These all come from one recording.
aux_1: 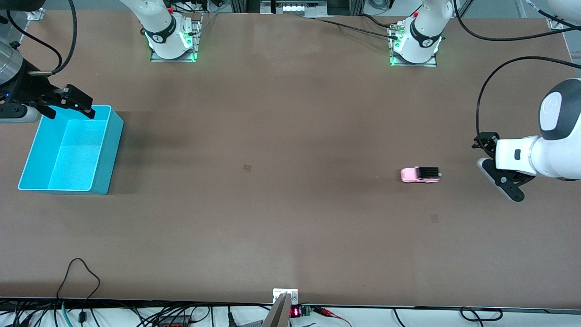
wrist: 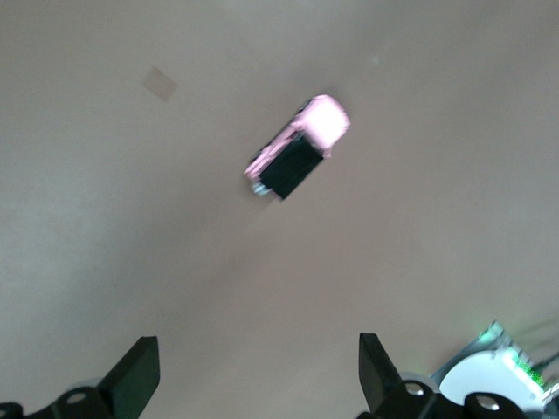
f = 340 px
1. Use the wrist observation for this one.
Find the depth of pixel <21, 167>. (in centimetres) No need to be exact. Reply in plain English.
Roughly 35cm from the viewpoint.
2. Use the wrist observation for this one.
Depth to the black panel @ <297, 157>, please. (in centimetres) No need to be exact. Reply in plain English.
36cm from the camera.
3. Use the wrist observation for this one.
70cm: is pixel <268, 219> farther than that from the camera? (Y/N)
N.
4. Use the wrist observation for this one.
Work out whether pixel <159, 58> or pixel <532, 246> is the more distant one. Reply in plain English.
It's pixel <532, 246>.
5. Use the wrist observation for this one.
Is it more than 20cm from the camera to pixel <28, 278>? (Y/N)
Y.
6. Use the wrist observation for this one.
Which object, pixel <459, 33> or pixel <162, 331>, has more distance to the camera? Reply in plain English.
Pixel <162, 331> is deeper.
